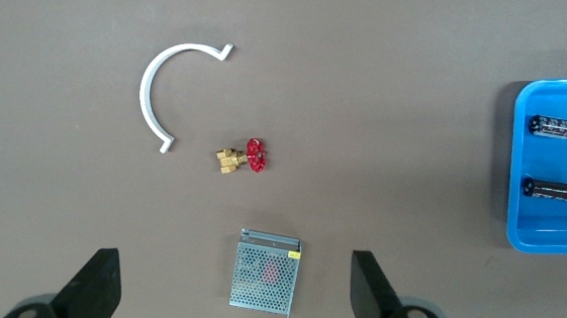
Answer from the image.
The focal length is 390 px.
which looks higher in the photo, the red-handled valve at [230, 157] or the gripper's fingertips In the photo, the red-handled valve at [230, 157] appears higher than the gripper's fingertips.
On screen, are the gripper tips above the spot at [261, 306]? Yes.
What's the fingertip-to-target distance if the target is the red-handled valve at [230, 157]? Something like 447 mm.
